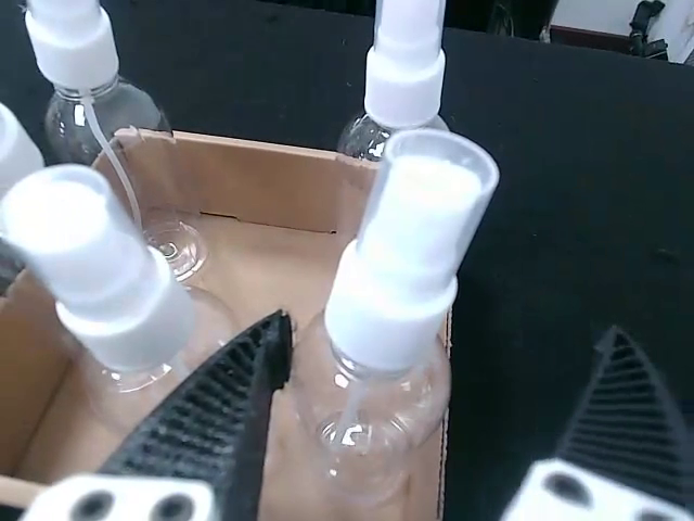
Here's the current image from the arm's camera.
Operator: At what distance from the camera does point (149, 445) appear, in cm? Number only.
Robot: 8.6
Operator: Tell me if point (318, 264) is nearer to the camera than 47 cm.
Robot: yep
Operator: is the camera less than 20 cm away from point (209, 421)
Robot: yep
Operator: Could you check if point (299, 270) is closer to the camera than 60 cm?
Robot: yep
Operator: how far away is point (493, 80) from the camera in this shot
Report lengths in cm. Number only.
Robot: 32.3
